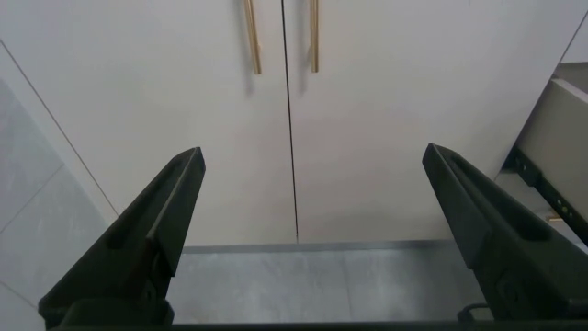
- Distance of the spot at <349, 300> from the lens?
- Maybe 29.1 inches.
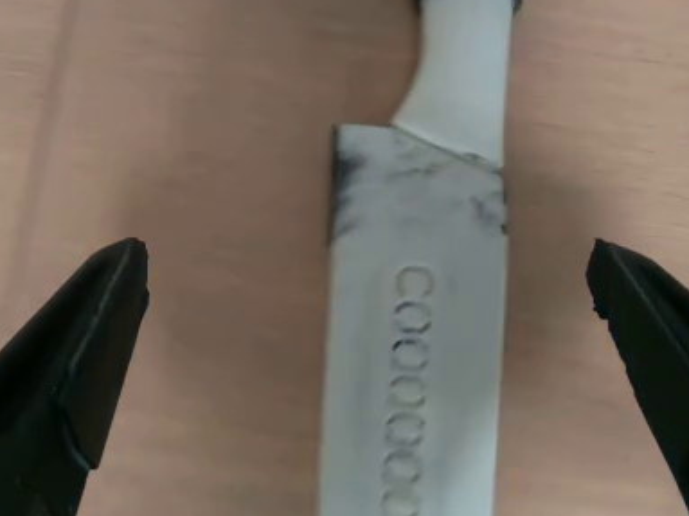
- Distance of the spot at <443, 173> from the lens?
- Maybe 6.0 inches.
